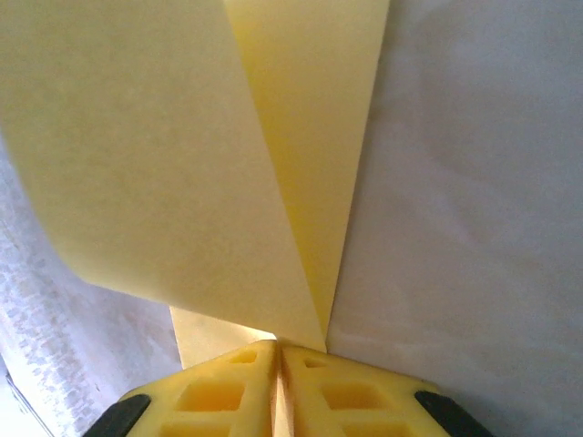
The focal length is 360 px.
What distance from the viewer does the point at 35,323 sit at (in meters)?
0.281

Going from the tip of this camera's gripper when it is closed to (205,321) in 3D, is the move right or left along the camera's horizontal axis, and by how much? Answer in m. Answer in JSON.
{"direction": "left", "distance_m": 0.027}

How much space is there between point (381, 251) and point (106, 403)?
0.780 ft

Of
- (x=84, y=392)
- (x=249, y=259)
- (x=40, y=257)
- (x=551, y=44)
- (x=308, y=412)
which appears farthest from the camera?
(x=84, y=392)

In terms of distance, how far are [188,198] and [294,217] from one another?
0.112ft

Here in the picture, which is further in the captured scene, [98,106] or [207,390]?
[98,106]

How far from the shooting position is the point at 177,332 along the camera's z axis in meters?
0.126

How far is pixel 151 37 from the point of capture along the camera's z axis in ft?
0.267

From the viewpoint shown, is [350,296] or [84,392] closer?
[350,296]

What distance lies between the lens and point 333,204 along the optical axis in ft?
0.216

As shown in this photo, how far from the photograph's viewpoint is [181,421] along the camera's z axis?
0.058 metres

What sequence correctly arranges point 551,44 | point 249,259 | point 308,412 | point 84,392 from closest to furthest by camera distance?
point 551,44 < point 308,412 < point 249,259 < point 84,392

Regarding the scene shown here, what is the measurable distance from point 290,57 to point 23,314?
1.154 ft

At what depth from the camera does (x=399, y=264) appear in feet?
0.204

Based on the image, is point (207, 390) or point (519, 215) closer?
point (519, 215)

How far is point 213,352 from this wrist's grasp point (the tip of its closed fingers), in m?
0.033

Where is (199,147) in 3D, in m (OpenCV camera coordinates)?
(-0.022, -0.017, 0.084)

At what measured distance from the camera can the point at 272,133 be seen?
0.226 feet

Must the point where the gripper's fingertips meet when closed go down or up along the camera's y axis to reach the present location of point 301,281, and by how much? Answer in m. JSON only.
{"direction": "up", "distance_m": 0.022}

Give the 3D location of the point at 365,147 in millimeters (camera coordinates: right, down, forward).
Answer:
(12, -12, 58)

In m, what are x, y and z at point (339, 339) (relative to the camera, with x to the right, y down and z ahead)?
(0.010, 0.025, 0.077)

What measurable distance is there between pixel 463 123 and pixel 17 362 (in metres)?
0.558

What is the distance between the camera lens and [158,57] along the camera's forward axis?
0.270 ft

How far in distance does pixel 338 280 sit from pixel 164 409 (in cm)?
3.8

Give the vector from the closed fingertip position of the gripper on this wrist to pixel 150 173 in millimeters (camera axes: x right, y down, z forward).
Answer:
(-40, -49, 6)

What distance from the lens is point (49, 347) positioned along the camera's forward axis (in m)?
0.279
